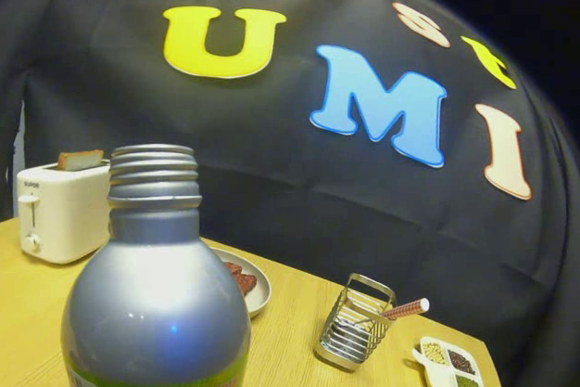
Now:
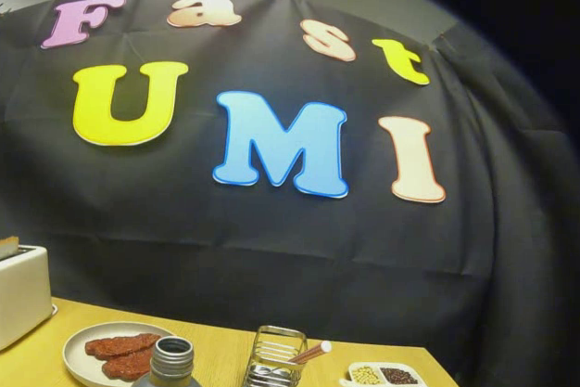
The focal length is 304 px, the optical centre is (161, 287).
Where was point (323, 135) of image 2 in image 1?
[423, 104]
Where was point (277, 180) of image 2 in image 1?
[375, 136]
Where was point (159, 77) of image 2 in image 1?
[256, 22]
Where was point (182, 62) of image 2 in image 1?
[278, 12]
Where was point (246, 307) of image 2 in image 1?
[329, 257]
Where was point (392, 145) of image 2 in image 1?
[487, 131]
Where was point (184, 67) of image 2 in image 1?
[282, 17]
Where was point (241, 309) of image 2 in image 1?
[324, 258]
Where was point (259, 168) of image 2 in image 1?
[358, 121]
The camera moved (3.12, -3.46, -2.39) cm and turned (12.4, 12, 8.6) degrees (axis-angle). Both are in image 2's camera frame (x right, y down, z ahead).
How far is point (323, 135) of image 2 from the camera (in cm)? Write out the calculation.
Match in image 1: (423, 104)
Lens distortion: too large to triangulate
Depth by eye ~ 55.5 cm
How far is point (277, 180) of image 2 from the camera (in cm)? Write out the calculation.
Match in image 1: (375, 136)
Lens distortion: too large to triangulate
Depth by eye ~ 61.9 cm
